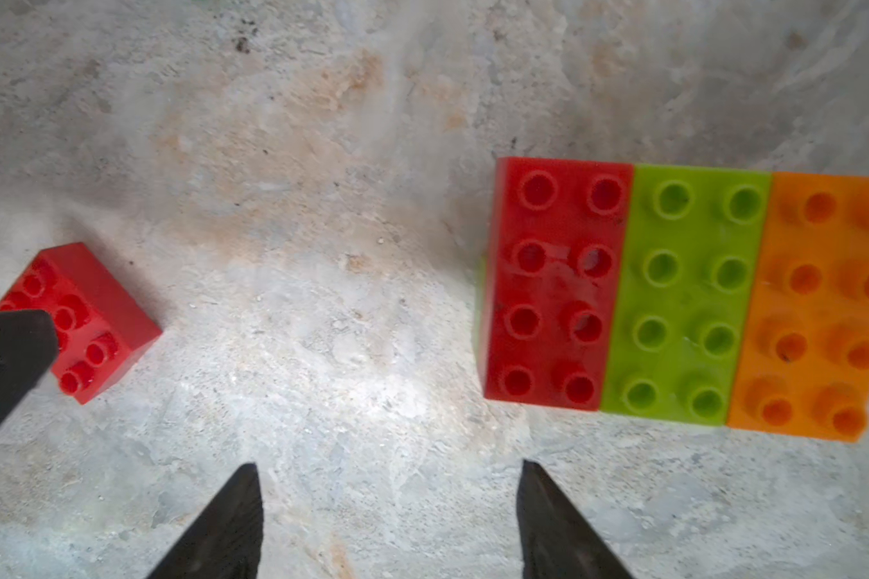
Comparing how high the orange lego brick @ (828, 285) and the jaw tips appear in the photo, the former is higher.
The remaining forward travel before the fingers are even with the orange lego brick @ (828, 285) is 2.8 cm.
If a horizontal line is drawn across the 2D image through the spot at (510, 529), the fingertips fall above it.
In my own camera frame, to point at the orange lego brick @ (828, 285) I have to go up.
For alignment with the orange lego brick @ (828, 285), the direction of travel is right.
